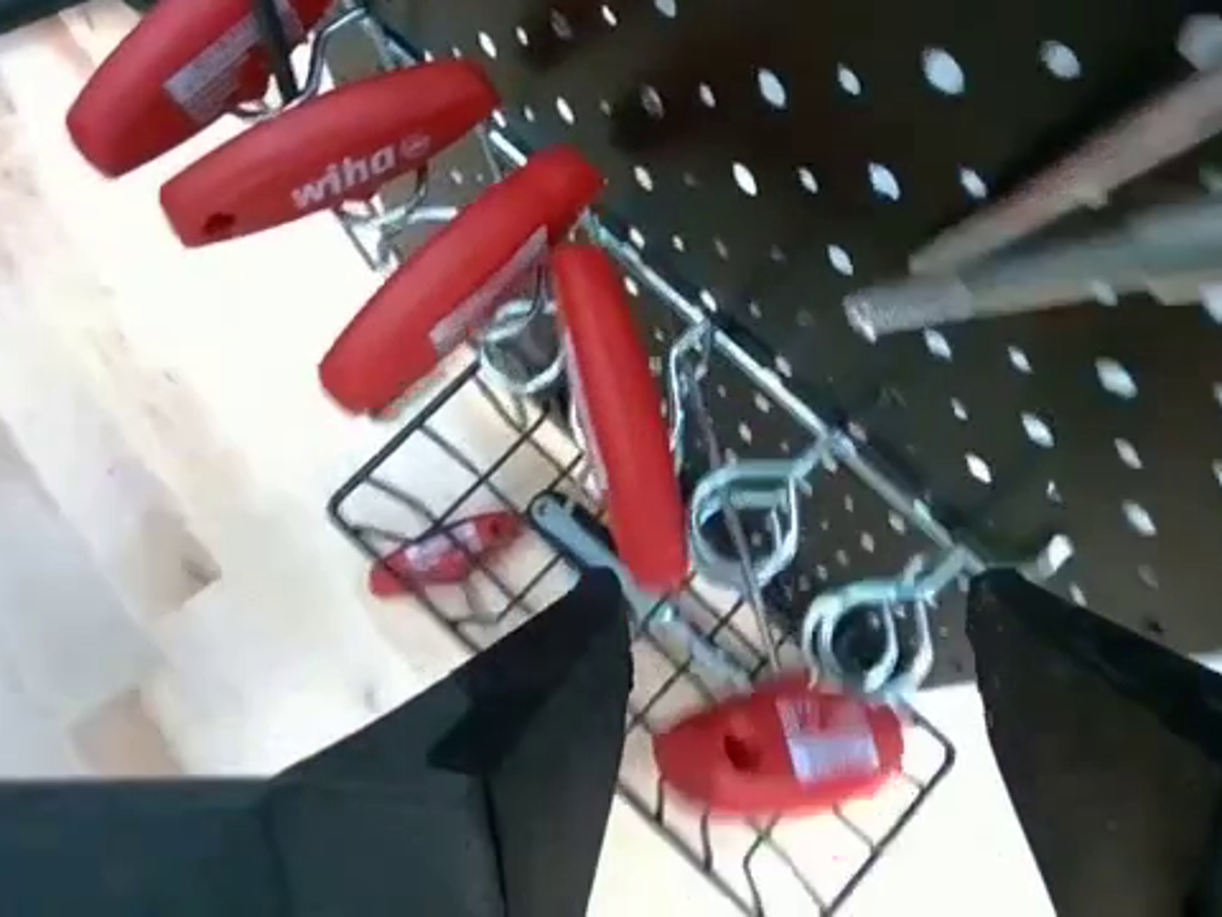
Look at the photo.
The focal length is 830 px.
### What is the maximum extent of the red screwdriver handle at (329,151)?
7.3 centimeters

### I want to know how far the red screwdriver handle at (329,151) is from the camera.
17.4 centimeters

